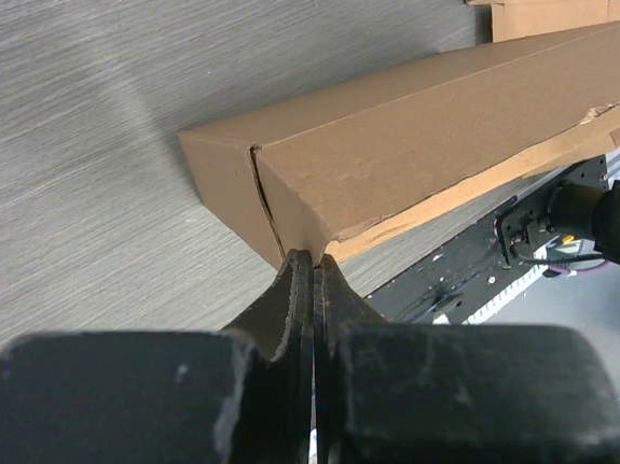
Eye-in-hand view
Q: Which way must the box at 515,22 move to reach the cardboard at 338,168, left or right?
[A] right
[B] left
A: B
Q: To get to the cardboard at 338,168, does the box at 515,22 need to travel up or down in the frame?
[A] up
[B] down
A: B
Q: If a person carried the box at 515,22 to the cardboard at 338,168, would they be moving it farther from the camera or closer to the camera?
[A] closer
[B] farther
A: A
